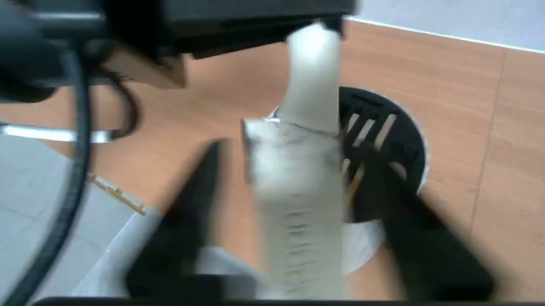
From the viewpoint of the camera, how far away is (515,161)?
1.437 ft

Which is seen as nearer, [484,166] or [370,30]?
[484,166]

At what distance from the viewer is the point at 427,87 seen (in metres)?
0.550

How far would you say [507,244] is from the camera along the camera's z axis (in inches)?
14.55

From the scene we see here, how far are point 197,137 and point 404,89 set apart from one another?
0.430 m

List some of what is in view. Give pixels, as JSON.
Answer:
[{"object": "utensil", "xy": [303, 195]}]

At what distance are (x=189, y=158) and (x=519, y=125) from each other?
1.943ft

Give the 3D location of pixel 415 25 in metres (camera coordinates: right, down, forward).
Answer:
(0.317, -0.279, 0.595)

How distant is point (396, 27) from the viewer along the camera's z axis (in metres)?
0.622

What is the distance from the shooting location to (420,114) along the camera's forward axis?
0.512m

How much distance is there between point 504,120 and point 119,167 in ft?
2.376

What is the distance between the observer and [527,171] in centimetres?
42.5

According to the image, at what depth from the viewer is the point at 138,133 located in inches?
23.52

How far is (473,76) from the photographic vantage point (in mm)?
538

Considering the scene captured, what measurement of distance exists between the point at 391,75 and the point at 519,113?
23.3 centimetres

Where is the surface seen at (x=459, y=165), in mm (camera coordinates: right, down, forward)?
(309, 21, 445)

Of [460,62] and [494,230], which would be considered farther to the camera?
[460,62]

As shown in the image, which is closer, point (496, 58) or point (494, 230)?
point (494, 230)
